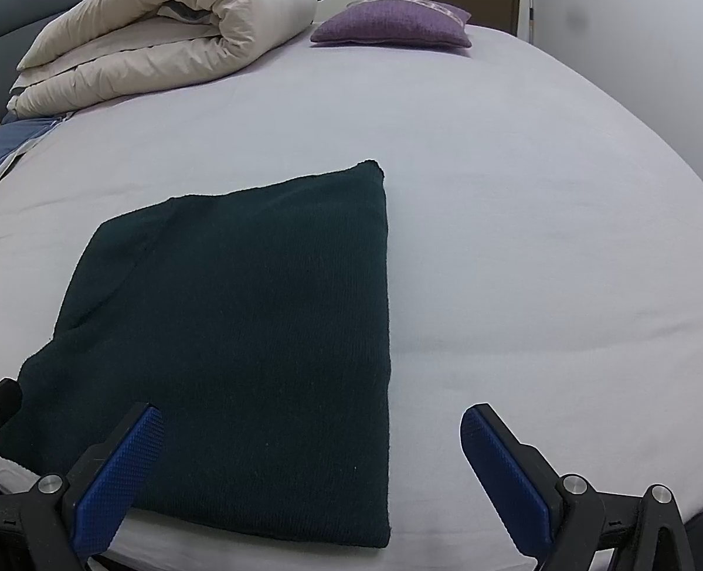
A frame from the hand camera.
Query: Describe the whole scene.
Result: A piece of dark green fabric lies folded on a white sheet in front of a gripper with blue pads. Behind it are a bundled beige duvet and a purple cushion, with a pale wall on the right.
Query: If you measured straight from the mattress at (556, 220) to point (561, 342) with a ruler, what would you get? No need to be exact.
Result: 5 in
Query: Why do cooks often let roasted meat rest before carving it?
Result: Resting helps the meat keep more of its juices when it is cut.
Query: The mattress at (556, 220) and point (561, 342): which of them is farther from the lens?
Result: The mattress at (556, 220)
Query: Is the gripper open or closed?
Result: The gripper is open, with its two fingers well apart.
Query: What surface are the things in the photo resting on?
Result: A bed with a white sheet
